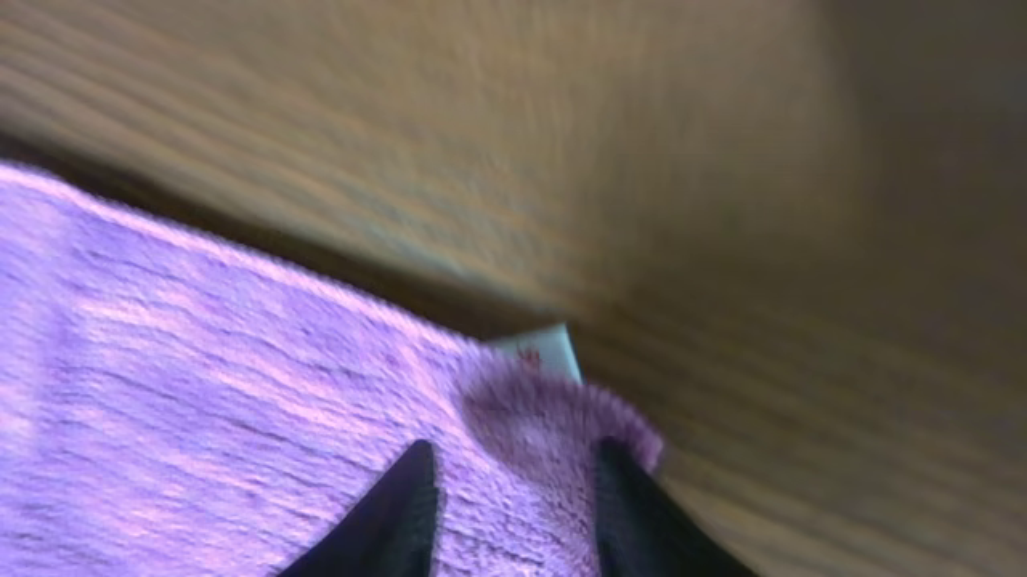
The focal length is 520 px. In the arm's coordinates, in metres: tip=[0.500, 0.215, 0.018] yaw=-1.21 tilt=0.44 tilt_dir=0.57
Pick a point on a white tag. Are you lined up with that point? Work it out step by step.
White tag: at (539, 347)
Going straight down, the gripper lands at: (516, 448)
Error right in the image ≈ 0.005 m
Error up in the image ≈ 0.021 m
Image right, in the arm's axes = (cos(yaw), sin(yaw)) = (cos(-1.21), sin(-1.21)) = (0.353, -0.936)
Image up, in the arm's axes = (-sin(yaw), cos(yaw)) = (0.936, 0.353)
Move = error right × image right + error up × image up = 0.005 × (0.353, -0.936) + 0.021 × (0.936, 0.353) = (0.021, 0.003) m
Goal = tip + move = (0.500, 0.215) + (0.021, 0.003) = (0.521, 0.218) m
Length of the move = √(0.021² + 0.003²) = 0.021 m
Lined up (within 0.02 m)? 0.021 ≥ 0.02, so no
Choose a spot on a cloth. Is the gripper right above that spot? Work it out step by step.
Cloth: at (222, 387)
Going straight down, the gripper lands at: (516, 448)
Error right in the image ≈ -0.071 m
Error up in the image ≈ 0.011 m
Image right, in the arm's axes = (cos(yaw), sin(yaw)) = (cos(-1.21), sin(-1.21)) = (0.353, -0.936)
Image up, in the arm's axes = (-sin(yaw), cos(yaw)) = (0.936, 0.353)
Move = error right × image right + error up × image up = -0.071 × (0.353, -0.936) + 0.011 × (0.936, 0.353) = (-0.015, 0.070) m
Goal = tip + move = (0.500, 0.215) + (-0.015, 0.070) = (0.485, 0.285) m
Length of the move = √((-0.015)² + 0.070²) = 0.072 m
Lined up (within 0.02 m)? 0.072 ≥ 0.02, so no
